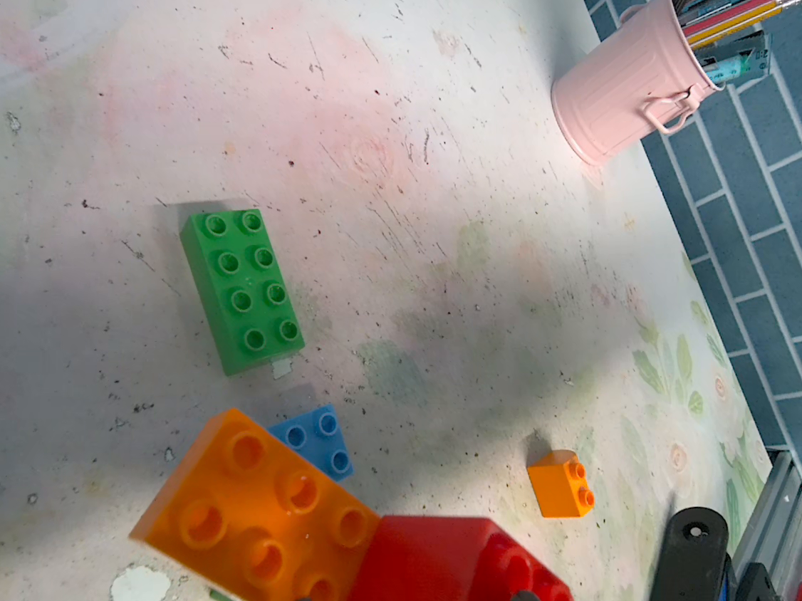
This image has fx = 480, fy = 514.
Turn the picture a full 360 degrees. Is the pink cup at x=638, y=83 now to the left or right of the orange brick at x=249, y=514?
Right.
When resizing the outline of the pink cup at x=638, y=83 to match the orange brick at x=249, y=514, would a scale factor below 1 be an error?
No.
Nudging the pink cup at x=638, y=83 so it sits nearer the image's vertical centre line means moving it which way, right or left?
Left.
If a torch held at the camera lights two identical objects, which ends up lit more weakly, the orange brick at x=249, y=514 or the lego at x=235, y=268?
The lego.
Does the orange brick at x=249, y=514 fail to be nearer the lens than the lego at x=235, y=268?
No.
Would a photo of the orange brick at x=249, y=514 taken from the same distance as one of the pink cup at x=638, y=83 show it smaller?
Yes.
